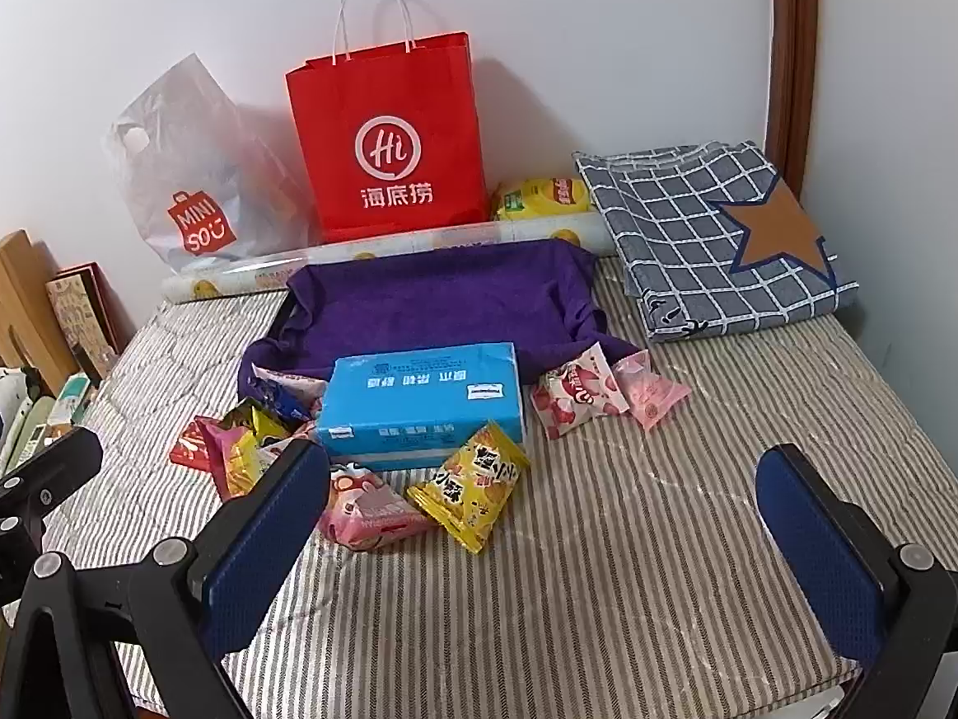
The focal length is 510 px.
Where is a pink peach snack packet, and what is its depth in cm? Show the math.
Position in the image: (649, 396)
Edges: (621, 359), (669, 410)
Span in the image = √((669 - 621)² + (410 - 359)²) = 70 px
Physical span ≈ 6.0 cm
Distance = focal length · physical span / span in the image = 510 · 6.0 / 70 = 43.7 cm
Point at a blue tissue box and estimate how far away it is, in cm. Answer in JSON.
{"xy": [393, 411], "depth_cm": 35.3}
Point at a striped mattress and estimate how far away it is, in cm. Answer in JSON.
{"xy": [631, 608], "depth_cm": 27.6}
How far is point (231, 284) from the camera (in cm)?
58.7
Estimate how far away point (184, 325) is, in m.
0.56
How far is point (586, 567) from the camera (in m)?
0.30
